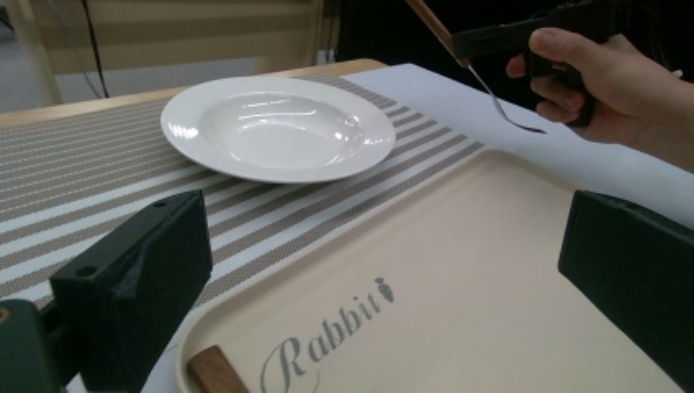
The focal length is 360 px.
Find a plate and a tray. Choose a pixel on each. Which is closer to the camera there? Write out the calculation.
Plate: pixel (270, 128), depth ≈ 37.7 cm
Tray: pixel (428, 307), depth ≈ 22.6 cm
Comparison: 22.6 < 37.7
Closer: tray
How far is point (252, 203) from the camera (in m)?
0.28
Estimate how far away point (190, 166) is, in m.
0.31
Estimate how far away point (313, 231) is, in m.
0.27
